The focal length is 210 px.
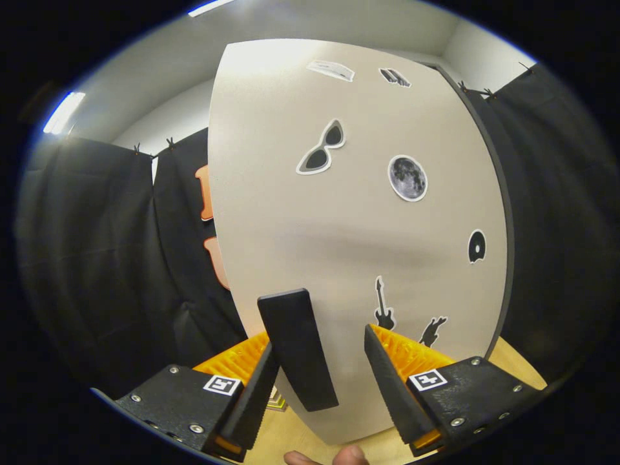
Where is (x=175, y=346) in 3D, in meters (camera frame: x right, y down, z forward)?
(-0.798, 0.741, 0.868)

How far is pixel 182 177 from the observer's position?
3.633 ft

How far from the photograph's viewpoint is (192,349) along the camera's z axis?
0.916 metres

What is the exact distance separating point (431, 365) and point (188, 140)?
5.243 feet

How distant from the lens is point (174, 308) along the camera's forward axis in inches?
37.83

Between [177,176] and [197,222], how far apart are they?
41.4cm

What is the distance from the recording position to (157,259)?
0.978 meters

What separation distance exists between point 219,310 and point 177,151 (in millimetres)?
1218

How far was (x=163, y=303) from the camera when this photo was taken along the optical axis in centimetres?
91.9

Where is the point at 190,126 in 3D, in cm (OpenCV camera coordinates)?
(-93.6, -94.7, 124.0)

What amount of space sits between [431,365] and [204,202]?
119.5 cm

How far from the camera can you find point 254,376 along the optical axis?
76 mm

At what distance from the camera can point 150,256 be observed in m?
0.942

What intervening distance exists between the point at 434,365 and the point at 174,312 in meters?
1.306

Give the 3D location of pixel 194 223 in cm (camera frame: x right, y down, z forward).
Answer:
(-65.5, -6.2, 106.9)

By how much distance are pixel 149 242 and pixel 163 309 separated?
0.441 metres

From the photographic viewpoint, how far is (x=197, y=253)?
1.061 m

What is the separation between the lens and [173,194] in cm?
110.2
